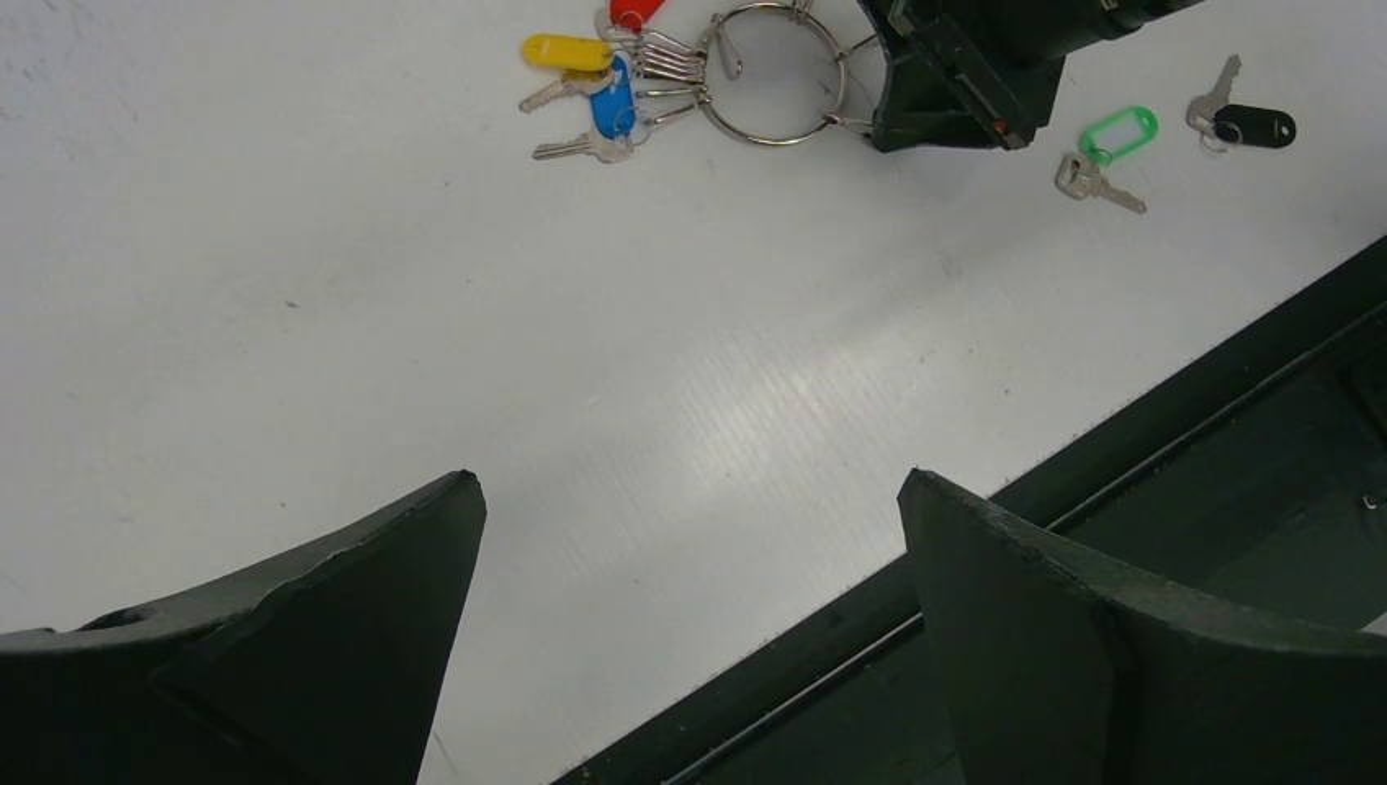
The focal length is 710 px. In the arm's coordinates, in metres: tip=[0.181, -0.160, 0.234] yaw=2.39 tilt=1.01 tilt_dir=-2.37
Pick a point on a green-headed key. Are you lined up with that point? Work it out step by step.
Green-headed key: pixel (1119, 131)
Where the gripper would land if it went straight down: (670, 491)
Gap right in the image ≈ 0.250 m
Gap up in the image ≈ 0.202 m
Image right, in the arm's axes = (cos(yaw), sin(yaw)) = (cos(2.39), sin(2.39)) = (-0.731, 0.683)
Image up, in the arm's axes = (-sin(yaw), cos(yaw)) = (-0.683, -0.731)
Move = gap right × image right + gap up × image up = 0.250 × (-0.731, 0.683) + 0.202 × (-0.683, -0.731) = (-0.321, 0.023) m
Target = tip + move = (0.181, -0.160) + (-0.321, 0.023) = (-0.140, -0.137) m
Distance to move = √((-0.321)² + 0.023²) = 0.322 m
Lined up (within 0.02 m)? 0.322 ≥ 0.02, so no
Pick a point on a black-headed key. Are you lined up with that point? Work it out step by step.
Black-headed key: pixel (1252, 123)
Where the gripper would land if it went straight down: (670, 491)
Gap right in the image ≈ 0.326 m
Gap up in the image ≈ 0.208 m
Image right, in the arm's axes = (cos(yaw), sin(yaw)) = (cos(2.39), sin(2.39)) = (-0.731, 0.683)
Image up, in the arm's axes = (-sin(yaw), cos(yaw)) = (-0.683, -0.731)
Move = gap right × image right + gap up × image up = 0.326 × (-0.731, 0.683) + 0.208 × (-0.683, -0.731) = (-0.380, 0.071) m
Target = tip + move = (0.181, -0.160) + (-0.380, 0.071) = (-0.199, -0.089) m
Distance to move = √((-0.380)² + 0.071²) = 0.387 m
Lined up (within 0.02 m)? 0.387 ≥ 0.02, so no
